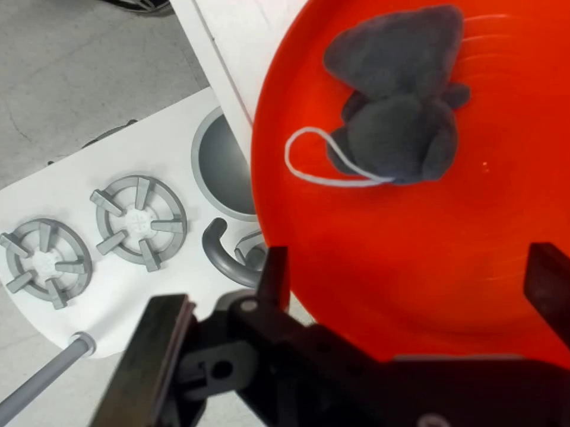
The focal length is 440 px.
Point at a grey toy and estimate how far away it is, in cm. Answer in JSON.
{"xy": [390, 57], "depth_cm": 14.0}
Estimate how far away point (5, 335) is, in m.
1.257
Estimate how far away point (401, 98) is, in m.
0.140
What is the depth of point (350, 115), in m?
0.157
